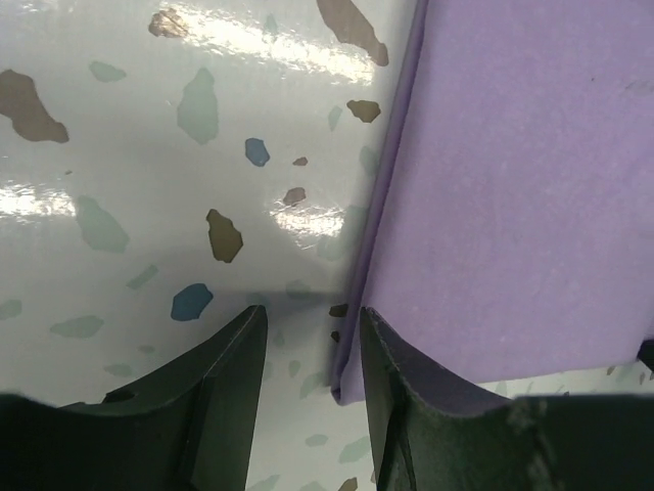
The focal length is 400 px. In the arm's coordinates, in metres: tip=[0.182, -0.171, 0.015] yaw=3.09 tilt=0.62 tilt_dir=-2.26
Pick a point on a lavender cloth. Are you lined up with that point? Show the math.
Lavender cloth: pixel (512, 266)
Going straight down, the gripper lands at: (301, 301)
Gap right in the image ≈ 0.114 m
Gap up in the image ≈ -0.004 m
Image right, in the arm's axes = (cos(yaw), sin(yaw)) = (cos(3.09), sin(3.09)) = (-0.999, 0.052)
Image up, in the arm's axes = (-sin(yaw), cos(yaw)) = (-0.052, -0.999)
Move = gap right × image right + gap up × image up = 0.114 × (-0.999, 0.052) + (-0.004) × (-0.052, -0.999) = (-0.114, 0.010) m
Target = tip + move = (0.182, -0.171) + (-0.114, 0.010) = (0.068, -0.161) m
Length of the move = √((-0.114)² + 0.010²) = 0.114 m
Lined up (within 0.02 m)? 0.114 ≥ 0.02, so no
